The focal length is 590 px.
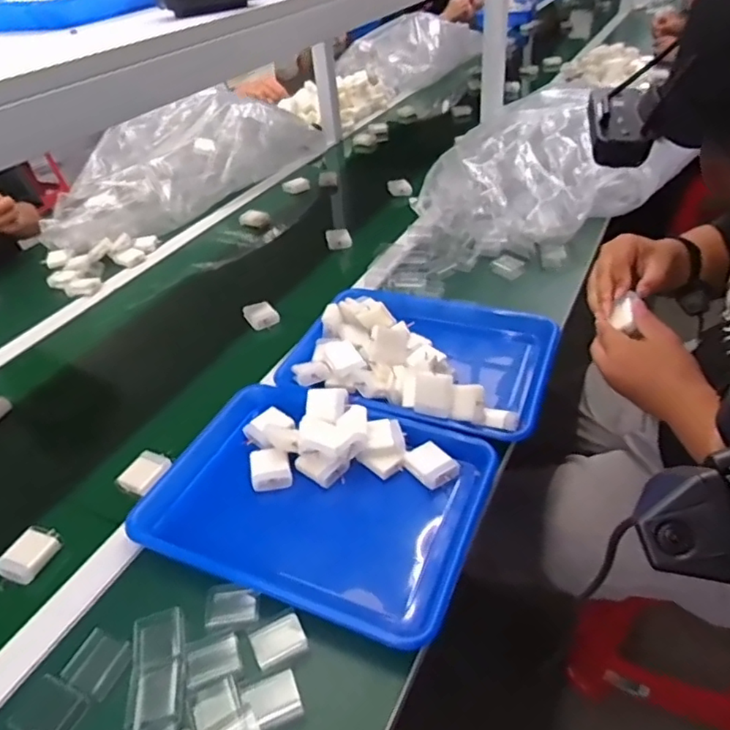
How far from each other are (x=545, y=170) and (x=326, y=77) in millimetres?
640

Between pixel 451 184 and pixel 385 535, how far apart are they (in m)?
0.713

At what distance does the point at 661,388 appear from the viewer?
0.606 m

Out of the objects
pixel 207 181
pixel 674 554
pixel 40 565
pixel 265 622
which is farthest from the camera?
pixel 207 181

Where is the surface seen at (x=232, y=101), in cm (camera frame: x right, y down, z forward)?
(-28.3, -56.5, 125.4)

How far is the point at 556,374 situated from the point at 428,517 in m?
0.469

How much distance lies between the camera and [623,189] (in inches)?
41.98

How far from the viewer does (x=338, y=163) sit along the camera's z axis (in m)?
1.528

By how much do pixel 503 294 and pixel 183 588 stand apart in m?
0.634

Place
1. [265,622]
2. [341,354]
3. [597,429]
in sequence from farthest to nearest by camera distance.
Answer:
[597,429], [341,354], [265,622]

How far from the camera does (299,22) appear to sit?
182.5 cm

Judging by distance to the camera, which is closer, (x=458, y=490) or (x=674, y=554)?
(x=674, y=554)

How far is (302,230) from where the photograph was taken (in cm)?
156.3

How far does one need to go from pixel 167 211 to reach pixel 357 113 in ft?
2.096

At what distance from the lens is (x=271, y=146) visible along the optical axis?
49.95 inches

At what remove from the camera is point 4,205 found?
103.9 centimetres

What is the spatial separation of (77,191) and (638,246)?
1.045 metres

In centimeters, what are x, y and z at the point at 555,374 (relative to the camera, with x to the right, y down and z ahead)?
(31.7, 1.6, 97.4)

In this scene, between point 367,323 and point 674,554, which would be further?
point 367,323

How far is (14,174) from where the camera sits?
1.238 m

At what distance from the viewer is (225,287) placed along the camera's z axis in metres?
1.566

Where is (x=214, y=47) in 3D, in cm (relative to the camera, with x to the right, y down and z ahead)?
(-53.0, -111.7, 206.5)
